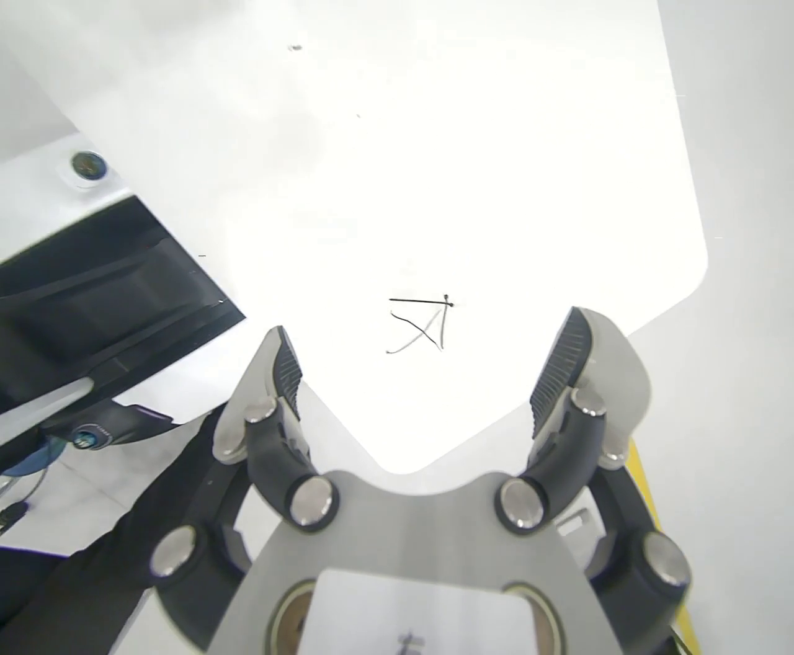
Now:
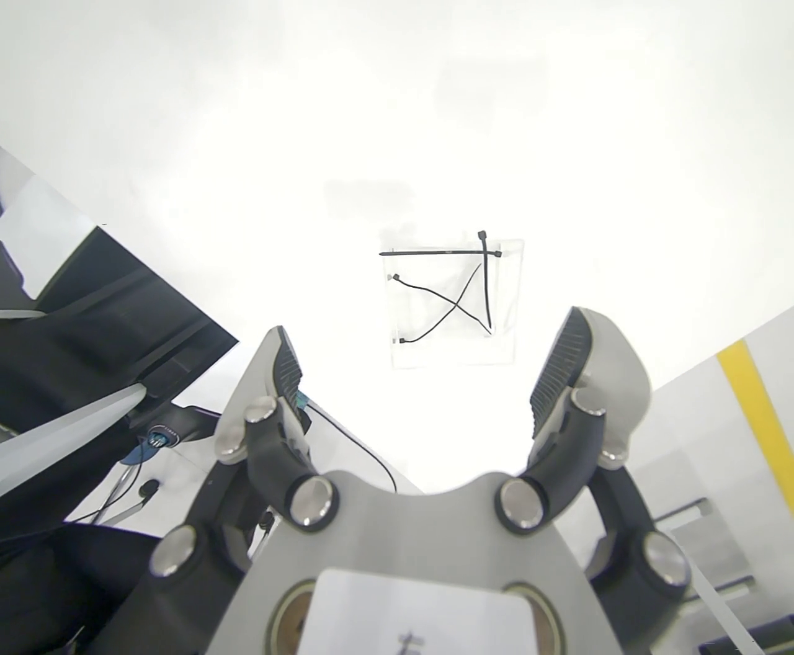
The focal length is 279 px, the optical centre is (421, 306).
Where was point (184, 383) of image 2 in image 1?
[129, 381]
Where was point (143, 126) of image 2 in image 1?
[246, 197]
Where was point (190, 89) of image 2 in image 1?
[286, 184]
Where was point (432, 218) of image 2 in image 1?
[417, 279]
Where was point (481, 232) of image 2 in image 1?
[444, 291]
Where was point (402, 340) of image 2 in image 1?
[385, 352]
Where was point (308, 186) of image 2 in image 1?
[345, 249]
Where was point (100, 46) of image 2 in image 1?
[231, 146]
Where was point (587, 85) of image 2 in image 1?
[504, 227]
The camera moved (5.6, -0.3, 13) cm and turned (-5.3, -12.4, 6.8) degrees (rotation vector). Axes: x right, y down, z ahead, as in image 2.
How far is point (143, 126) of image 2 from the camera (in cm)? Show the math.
Match in image 1: (246, 197)
Lens distortion: small
Corrected for the turn = (246, 197) rotated by (5.3, 12.4, -6.8) degrees = (305, 197)
Shift in x = 305 - 143 = 162 px
Pixels from centre = 305 - 421 = -116 px
Depth = (focal length × move right - pixels from centre × move ahead) / shift = (279 × 5.6 - (-116) × 13) / 162 = (1562.4 - (-1508)) / 162 = 3070.4 / 162 = 19.0 cm
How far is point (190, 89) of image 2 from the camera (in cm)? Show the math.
Match in image 1: (286, 184)
Lens distortion: small
Corrected for the turn = (286, 184) rotated by (5.3, 12.4, -6.8) degrees = (336, 177)
Shift in x = 336 - 190 = 146 px
Pixels from centre = 336 - 421 = -85 px
Depth = (focal length × move right - pixels from centre × move ahead) / shift = (279 × 5.6 - (-85) × 13) / 146 = (1562.4 - (-1105)) / 146 = 2667.4 / 146 = 18.3 cm
